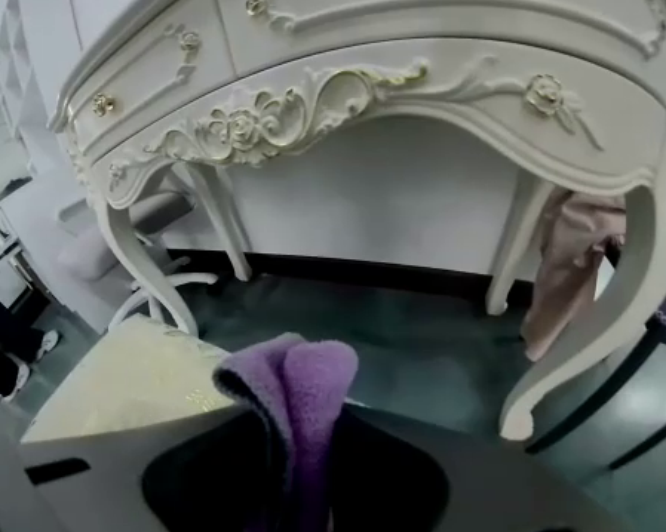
Q1. The spot at column 362, row 218 is less than 44 centimetres from camera, true? Return a boolean.
A1. False

Q2. is the spot at column 402, row 178 nearer to camera compared to the spot at column 378, row 307
Return a boolean.
A2. True

Q3. If I'm looking through this camera, how far away is the spot at column 395, row 168?
A3. 57.7 centimetres

Q4. distance from camera to the spot at column 215, row 237?
A4. 90.6 centimetres

Q5. Depth estimate for the spot at column 199, row 245, please.
A5. 97.2 centimetres

